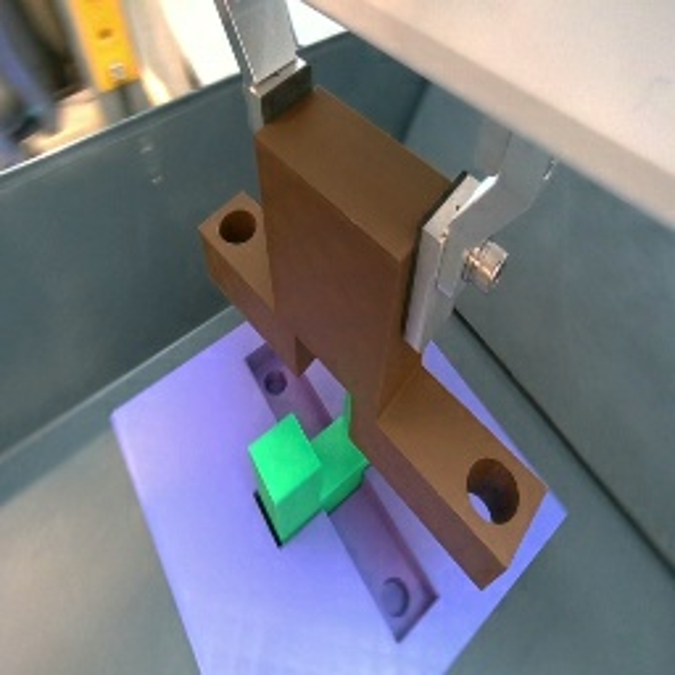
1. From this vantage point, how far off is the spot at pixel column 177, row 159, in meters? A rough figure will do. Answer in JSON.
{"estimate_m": 0.33}
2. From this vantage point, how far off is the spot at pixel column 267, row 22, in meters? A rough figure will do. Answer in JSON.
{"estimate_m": 0.13}
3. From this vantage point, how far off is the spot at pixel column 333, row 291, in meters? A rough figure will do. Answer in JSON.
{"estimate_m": 0.14}
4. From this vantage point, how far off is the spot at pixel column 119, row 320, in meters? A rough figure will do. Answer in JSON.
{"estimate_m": 0.35}
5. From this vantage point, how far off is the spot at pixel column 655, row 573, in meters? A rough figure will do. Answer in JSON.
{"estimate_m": 0.31}
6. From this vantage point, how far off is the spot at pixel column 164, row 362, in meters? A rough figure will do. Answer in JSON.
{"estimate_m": 0.38}
